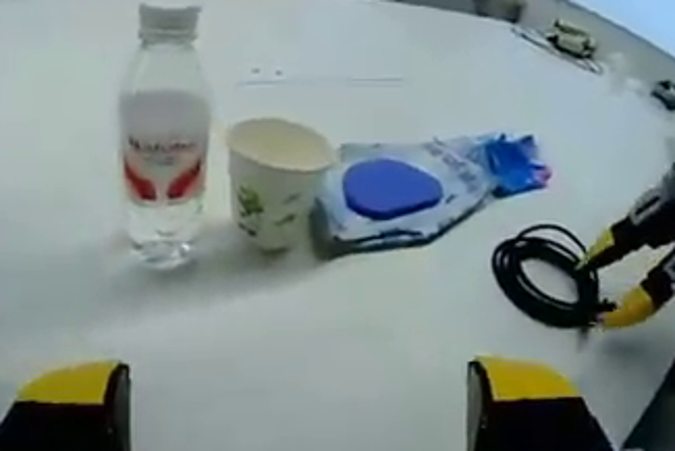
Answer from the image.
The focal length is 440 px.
(1) Now find how far the blue lid near [381, 188] is from the paper cup near [279, 156].
Solution: 13.3 cm
(2) What's the overall length of the paper cup?
Solution: 9.5 cm
(3) checking depth order, the paper cup or the blue lid nearer the camera?
Solution: the paper cup
(4) width of the paper cup?
Solution: 5.9 cm
